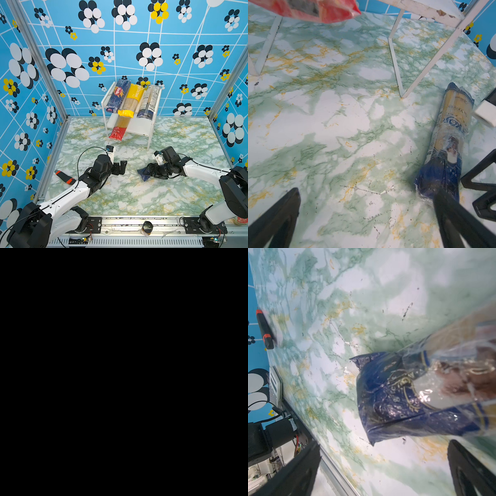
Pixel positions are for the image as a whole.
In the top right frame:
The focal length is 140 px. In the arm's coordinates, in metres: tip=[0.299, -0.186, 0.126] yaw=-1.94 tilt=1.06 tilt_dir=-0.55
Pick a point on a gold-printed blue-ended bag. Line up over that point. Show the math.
Gold-printed blue-ended bag: pixel (446, 139)
Where the gripper would land: (339, 202)
Offset right in the picture ≈ 0.182 m
Offset up in the picture ≈ 0.091 m
Picture right, in the arm's axes = (cos(yaw), sin(yaw)) = (cos(-1.94), sin(-1.94)) = (-0.361, -0.933)
Picture up, in the arm's axes = (-sin(yaw), cos(yaw)) = (0.933, -0.361)
Move = offset right · picture right + offset up · picture up = 0.182 · (-0.361, -0.933) + 0.091 · (0.933, -0.361) = (0.019, -0.203) m
Goal = tip + move = (0.299, -0.186) + (0.019, -0.203) = (0.318, -0.389) m
Length of the move = √(0.019² + (-0.203)²) = 0.204 m
Already lined up (within 0.02 m)? 0.204 ≥ 0.02, so no
